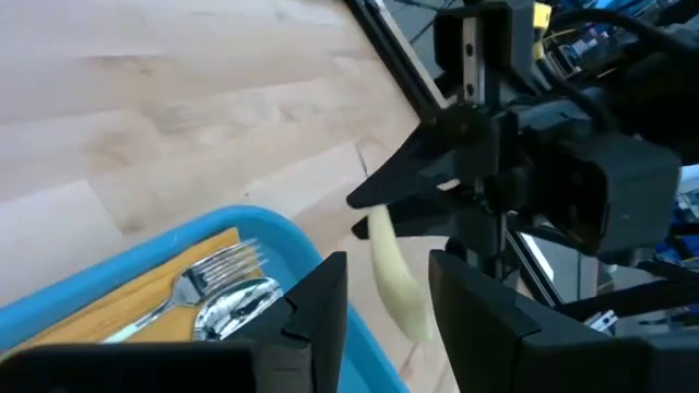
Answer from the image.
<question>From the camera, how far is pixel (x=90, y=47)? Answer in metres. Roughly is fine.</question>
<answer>I'd say 0.28 m.</answer>
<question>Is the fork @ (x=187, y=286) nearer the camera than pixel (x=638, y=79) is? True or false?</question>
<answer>False.</answer>
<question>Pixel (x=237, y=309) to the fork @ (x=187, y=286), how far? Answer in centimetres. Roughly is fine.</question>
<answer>Roughly 4 cm.</answer>
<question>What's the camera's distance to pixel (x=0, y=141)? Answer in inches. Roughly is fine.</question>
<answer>Close to 8 in.</answer>
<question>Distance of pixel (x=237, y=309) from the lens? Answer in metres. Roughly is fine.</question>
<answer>Approximately 0.24 m.</answer>
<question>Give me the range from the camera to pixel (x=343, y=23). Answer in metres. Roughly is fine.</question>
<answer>Roughly 0.61 m.</answer>
